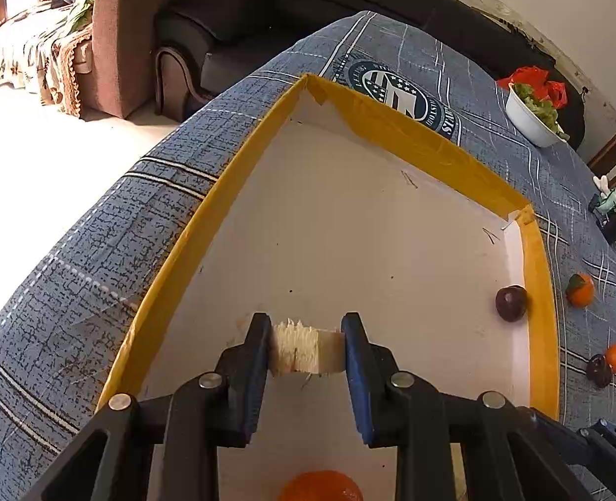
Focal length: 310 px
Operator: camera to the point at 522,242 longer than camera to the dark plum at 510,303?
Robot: yes
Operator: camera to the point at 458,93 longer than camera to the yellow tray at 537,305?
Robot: yes
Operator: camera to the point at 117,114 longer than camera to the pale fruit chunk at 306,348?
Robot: yes
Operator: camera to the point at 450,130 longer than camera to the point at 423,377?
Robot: yes
